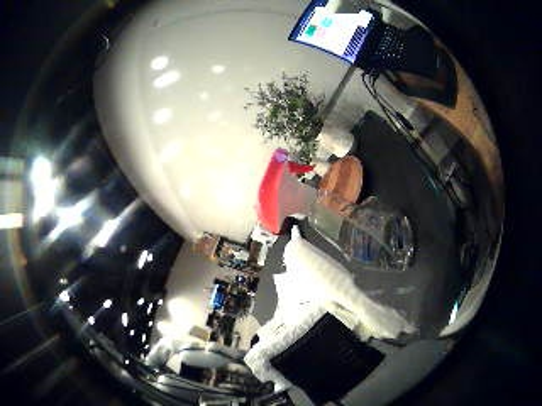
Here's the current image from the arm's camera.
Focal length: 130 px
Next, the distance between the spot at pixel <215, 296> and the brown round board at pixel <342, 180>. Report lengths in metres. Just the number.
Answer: 5.82
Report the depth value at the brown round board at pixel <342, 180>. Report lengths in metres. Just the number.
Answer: 0.39
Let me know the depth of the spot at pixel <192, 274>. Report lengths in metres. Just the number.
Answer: 4.97
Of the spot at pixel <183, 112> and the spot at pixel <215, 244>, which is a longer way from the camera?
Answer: spot at pixel <215, 244>
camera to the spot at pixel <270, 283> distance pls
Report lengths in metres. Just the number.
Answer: 0.73
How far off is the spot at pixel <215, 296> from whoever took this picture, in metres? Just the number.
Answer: 4.05
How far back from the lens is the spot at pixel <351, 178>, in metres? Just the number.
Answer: 0.34
